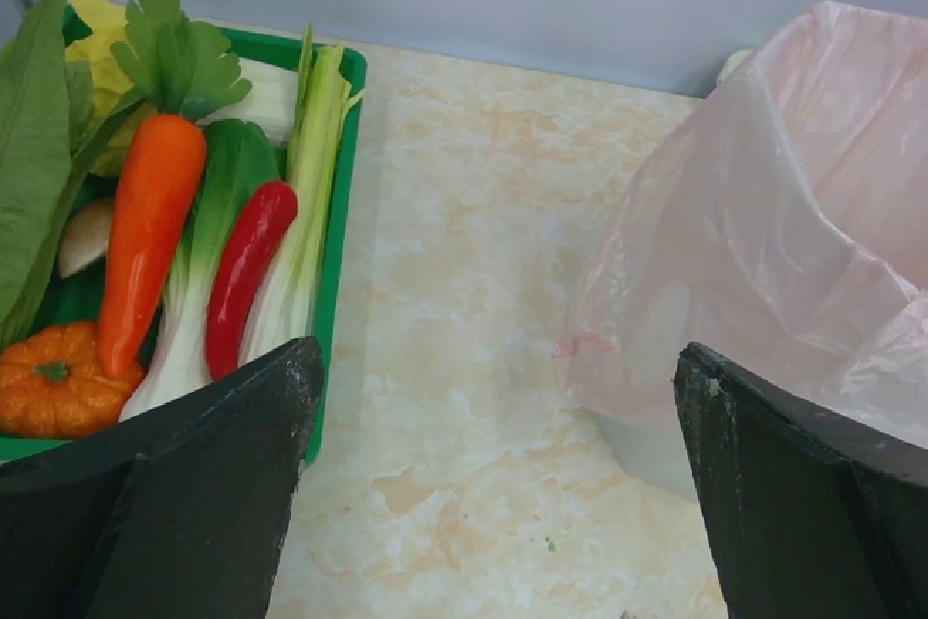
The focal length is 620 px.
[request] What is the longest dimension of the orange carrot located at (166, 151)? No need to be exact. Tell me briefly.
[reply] It's 163 mm long.
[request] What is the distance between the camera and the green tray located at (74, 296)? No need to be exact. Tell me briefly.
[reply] About 411 mm.
